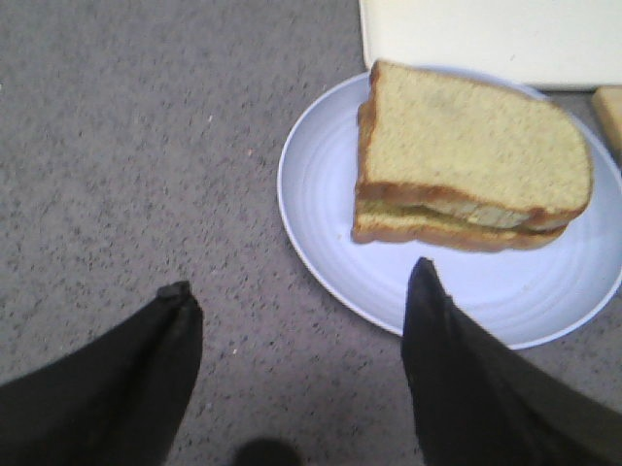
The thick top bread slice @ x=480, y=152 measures 14 centimeters across.
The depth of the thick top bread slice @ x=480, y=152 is 29 centimeters.
